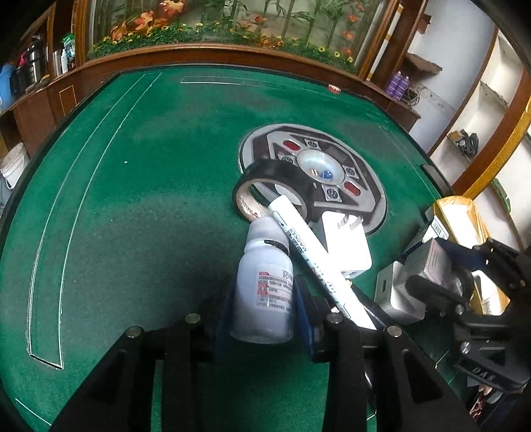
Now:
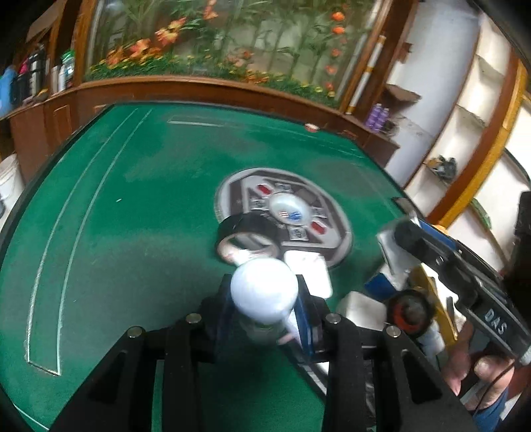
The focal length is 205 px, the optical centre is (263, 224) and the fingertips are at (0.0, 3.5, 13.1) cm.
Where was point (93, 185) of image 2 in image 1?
[97, 152]
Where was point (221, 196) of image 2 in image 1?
[243, 151]
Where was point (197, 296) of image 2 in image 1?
[214, 261]
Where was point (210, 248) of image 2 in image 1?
[230, 205]
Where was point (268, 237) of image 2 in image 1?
[299, 194]
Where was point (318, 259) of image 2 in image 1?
[354, 223]
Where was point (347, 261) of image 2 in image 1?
[384, 226]
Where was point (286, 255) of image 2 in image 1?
[321, 216]
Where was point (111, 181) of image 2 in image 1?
[117, 145]
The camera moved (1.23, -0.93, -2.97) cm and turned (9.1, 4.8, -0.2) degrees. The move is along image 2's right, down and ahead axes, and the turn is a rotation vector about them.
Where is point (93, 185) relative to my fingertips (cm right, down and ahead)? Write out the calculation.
In image 1: (97, 152)
Lens distortion: too large to triangulate
Depth by eye ≈ 19.6 cm
Right of the camera ≈ -22.3 cm
Down from the camera ≈ -5.1 cm
From the fingertips = (right, down, depth) - fingertips = (-22.3, -5.1, 19.6) - (0.0, 3.5, 13.1) = (-22.3, -8.6, 6.5) cm
Between the fingers? no
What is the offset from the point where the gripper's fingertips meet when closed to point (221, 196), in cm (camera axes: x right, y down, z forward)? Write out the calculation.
In image 1: (243, 151)
Lens distortion: too large to triangulate
Depth by eye ≈ 25.0 cm
Right of the camera ≈ -5.3 cm
Down from the camera ≈ -3.6 cm
From the fingertips = (right, down, depth) - fingertips = (-5.3, -3.6, 25.0) - (0.0, 3.5, 13.1) = (-5.3, -7.1, 11.9) cm
Between the fingers? no
